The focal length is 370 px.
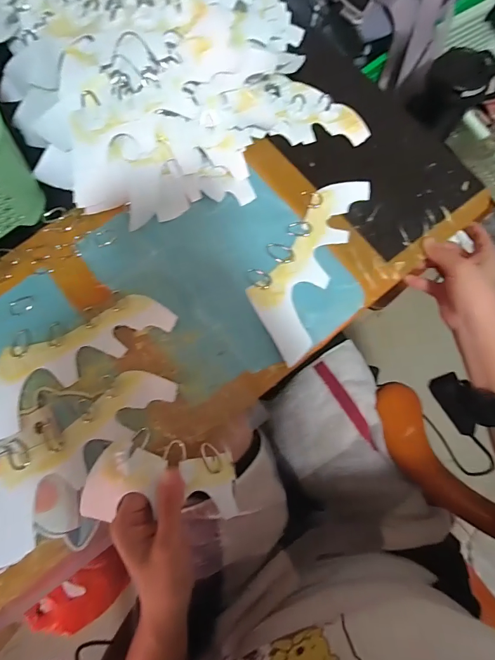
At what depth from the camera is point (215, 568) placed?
39.8 centimetres

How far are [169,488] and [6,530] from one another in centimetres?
19.7

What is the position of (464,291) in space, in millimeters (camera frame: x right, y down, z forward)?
(231, -41, 391)

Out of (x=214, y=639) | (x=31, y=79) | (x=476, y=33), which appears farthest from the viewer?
(x=476, y=33)

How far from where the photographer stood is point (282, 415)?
19.92 inches

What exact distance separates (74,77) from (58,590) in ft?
3.384

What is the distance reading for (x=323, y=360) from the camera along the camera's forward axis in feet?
1.599

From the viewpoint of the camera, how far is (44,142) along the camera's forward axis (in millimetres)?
431

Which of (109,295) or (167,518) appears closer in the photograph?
(167,518)

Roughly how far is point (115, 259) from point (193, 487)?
271mm

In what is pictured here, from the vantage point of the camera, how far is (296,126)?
470 mm

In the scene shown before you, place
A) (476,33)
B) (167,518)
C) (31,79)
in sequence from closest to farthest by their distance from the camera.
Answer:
(167,518), (31,79), (476,33)

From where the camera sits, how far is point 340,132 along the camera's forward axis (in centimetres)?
46.9

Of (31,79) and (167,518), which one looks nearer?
(167,518)

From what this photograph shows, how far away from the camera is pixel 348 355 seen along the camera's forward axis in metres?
0.497

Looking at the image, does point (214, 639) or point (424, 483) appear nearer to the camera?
point (214, 639)

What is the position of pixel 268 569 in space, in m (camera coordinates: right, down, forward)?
(0.023, 0.261, 0.401)

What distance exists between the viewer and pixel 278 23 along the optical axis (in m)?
0.494

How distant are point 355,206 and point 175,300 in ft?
0.801

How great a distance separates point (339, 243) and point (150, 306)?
23.1cm

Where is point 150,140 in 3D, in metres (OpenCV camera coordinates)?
(-0.110, -0.214, 0.416)

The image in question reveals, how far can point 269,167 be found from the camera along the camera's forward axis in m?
0.455

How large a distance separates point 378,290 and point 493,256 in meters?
0.123
